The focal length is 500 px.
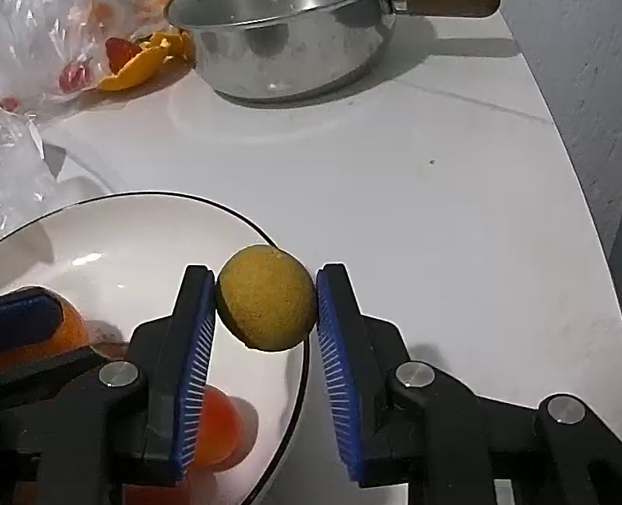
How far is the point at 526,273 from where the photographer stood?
0.194 m

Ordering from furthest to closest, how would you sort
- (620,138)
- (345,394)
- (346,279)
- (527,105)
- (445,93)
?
(620,138)
(445,93)
(527,105)
(346,279)
(345,394)

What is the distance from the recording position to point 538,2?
52.1cm

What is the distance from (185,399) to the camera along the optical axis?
0.082 metres

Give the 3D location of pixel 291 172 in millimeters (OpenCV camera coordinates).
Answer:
(-10, -43, 269)

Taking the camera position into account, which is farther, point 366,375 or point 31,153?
point 31,153

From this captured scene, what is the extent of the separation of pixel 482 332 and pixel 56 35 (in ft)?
1.229

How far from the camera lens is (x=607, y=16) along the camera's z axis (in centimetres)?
51.2

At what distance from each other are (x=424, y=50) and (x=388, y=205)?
17.1 centimetres

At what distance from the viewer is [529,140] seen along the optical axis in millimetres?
251

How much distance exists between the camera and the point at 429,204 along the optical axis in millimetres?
232

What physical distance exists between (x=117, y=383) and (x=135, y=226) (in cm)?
15.5

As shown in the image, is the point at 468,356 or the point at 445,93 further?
the point at 445,93

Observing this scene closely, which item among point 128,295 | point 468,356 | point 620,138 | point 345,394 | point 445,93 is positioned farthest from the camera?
point 620,138

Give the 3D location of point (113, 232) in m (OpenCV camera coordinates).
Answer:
(-0.092, -0.007, 0.225)

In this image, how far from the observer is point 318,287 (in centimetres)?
11.8

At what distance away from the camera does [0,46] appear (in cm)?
33.1

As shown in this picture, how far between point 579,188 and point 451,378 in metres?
0.179

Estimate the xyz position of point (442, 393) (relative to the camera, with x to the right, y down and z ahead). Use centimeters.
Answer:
(2.2, 2.5, 8.1)

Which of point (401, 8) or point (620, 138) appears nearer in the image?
point (401, 8)

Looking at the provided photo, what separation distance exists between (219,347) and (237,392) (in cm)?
2.3

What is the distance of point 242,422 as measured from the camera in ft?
0.510

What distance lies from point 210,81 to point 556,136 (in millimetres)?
231
